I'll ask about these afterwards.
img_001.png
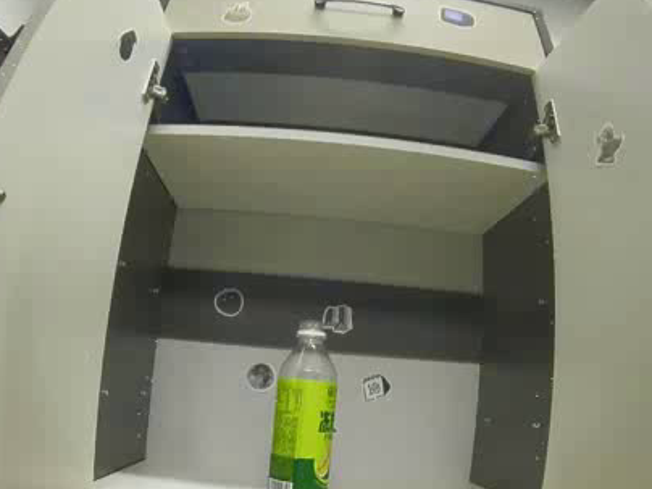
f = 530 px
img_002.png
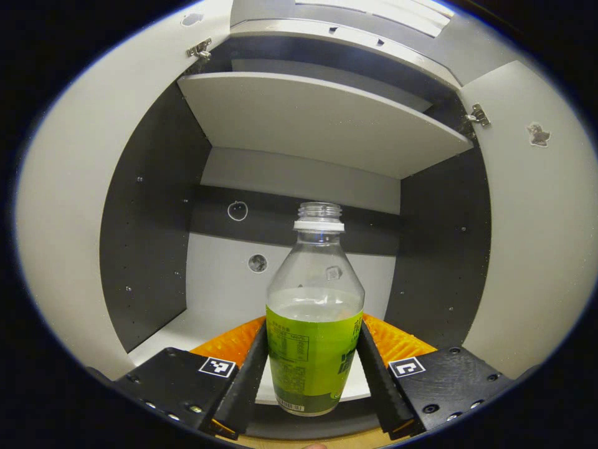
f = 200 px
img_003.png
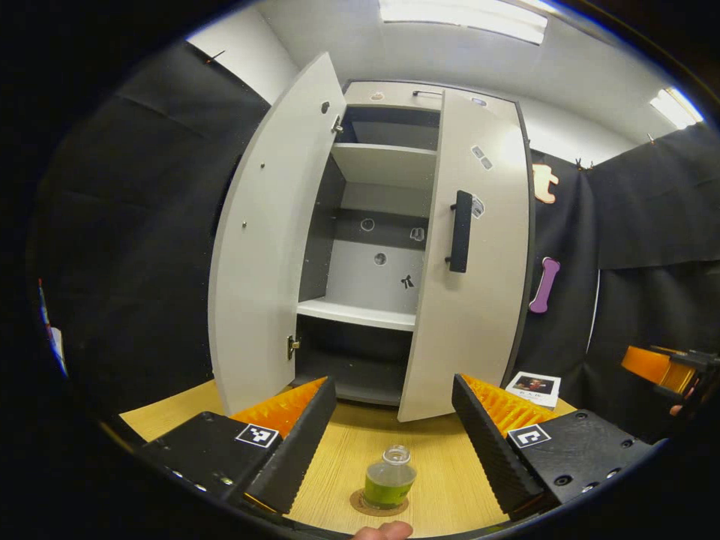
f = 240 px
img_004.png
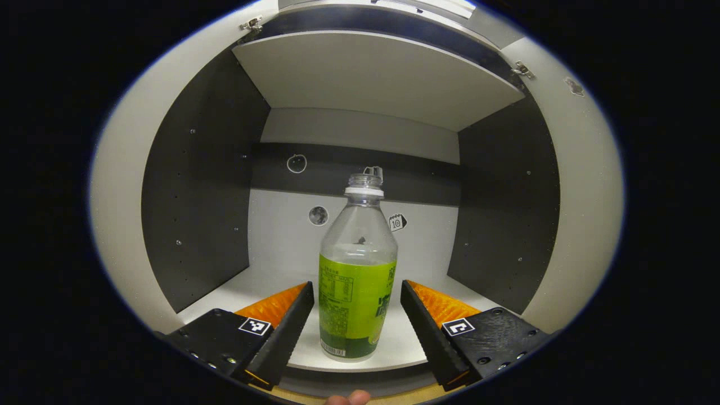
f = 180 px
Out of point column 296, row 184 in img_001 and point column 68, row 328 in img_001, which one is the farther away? point column 296, row 184 in img_001
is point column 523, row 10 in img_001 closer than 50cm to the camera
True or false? false
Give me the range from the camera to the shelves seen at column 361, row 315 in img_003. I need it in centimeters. 50.1cm
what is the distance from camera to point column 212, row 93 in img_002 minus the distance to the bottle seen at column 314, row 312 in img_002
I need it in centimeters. 11.4cm
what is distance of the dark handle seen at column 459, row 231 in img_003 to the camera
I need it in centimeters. 35.7cm
